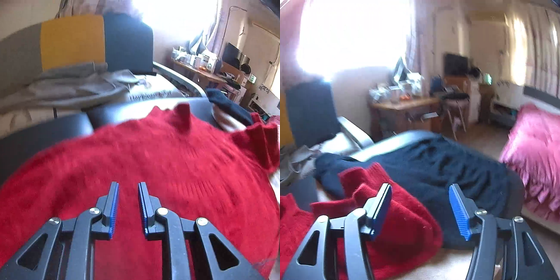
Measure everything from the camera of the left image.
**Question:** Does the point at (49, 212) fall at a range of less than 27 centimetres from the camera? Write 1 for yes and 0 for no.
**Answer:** 1

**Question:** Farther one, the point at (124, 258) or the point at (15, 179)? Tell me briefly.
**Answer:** I'd go with the point at (15, 179).

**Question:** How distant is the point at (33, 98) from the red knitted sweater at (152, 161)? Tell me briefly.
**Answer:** Straight line: 55.7 centimetres.

